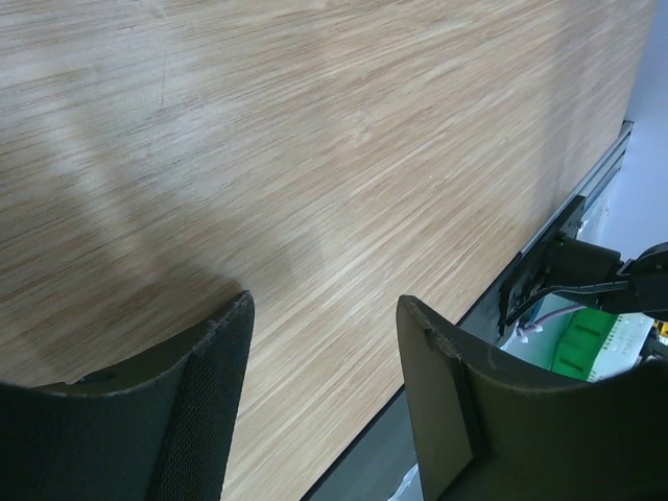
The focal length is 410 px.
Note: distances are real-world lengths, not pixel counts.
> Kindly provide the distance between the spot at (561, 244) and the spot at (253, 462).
Approximately 37.0 centimeters
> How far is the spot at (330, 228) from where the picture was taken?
Approximately 17.1 centimeters
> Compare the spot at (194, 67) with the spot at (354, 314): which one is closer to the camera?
The spot at (194, 67)
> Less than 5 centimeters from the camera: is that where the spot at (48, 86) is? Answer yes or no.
No
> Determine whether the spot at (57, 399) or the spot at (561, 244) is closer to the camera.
The spot at (57, 399)
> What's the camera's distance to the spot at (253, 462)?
Approximately 18.7 centimeters
